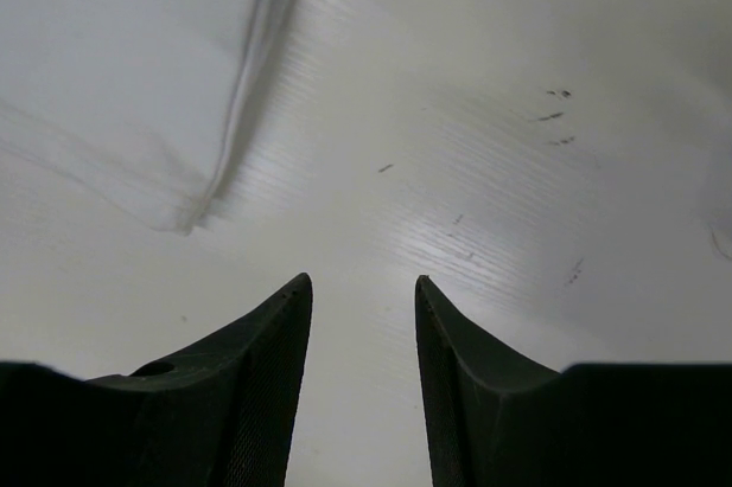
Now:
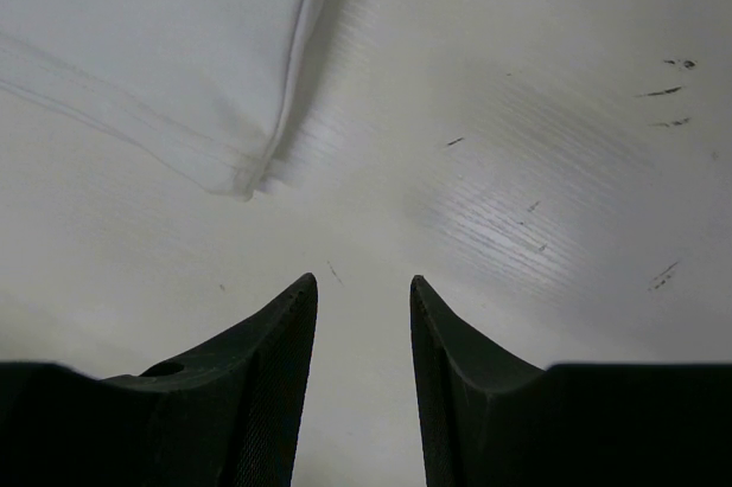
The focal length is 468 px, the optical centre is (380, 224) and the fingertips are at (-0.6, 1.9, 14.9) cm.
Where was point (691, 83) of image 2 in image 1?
[569, 109]
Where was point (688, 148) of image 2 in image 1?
[577, 161]
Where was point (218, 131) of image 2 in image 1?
[161, 175]
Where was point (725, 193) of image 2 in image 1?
[611, 197]
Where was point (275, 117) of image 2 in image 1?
[216, 163]
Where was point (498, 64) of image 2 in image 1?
[416, 100]
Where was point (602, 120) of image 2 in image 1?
[504, 142]
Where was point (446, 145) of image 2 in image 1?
[378, 171]
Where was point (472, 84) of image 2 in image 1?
[396, 118]
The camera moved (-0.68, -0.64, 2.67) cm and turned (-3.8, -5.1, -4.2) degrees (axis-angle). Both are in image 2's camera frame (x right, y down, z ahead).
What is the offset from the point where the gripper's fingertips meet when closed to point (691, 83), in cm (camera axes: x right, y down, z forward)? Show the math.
Match in image 1: (569, 109)
Lens distortion: small
Corrected for the turn = (569, 109) rotated by (3.8, 5.1, 4.2) degrees = (633, 87)
Parallax in x = 633 - 691 = -58 px
Pixels from centre = 633 - 380 = 253 px
Depth = (focal length * move right - pixels from centre * move ahead) / parallax = (468 * (-0.68) - 253 * 2.67) / (-58) = (-318.24 - 675.51) / (-58) = -993.75 / (-58) = 17.1 cm
Right of the camera = (x - centre x) * depth / focal length = (691 - 380) * 17.1 / 468 = 11.4 cm
Down from the camera = (y - centre y) * depth / focal length = (83 - 224) * 17.1 / 468 = -5.2 cm
Offset = (right, down, depth) - fingertips = (11.4, -5.2, 17.1) - (-0.6, 1.9, 14.9) = (12.0, -7.1, 2.2) cm
Is that point where the fingertips would close? no
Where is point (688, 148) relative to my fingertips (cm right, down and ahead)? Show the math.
Match in image 1: (577, 161)
Lens distortion: small
Corrected for the turn = (577, 161) rotated by (3.8, 5.1, 4.2) degrees = (636, 143)
Parallax in x = 636 - 688 = -52 px
Pixels from centre = 636 - 380 = 256 px
Depth = (focal length * move right - pixels from centre * move ahead) / parallax = (468 * (-0.68) - 256 * 2.67) / (-52) = (-318.24 - 683.52) / (-52) = -1001.76 / (-52) = 19.3 cm
Right of the camera ~ 12.9 cm
Down from the camera ~ -3.1 cm
Offset = (right, down, depth) - fingertips = (12.9, -3.1, 19.3) - (-0.6, 1.9, 14.9) = (13.5, -5.0, 4.4) cm
Is that point where the fingertips would close? no
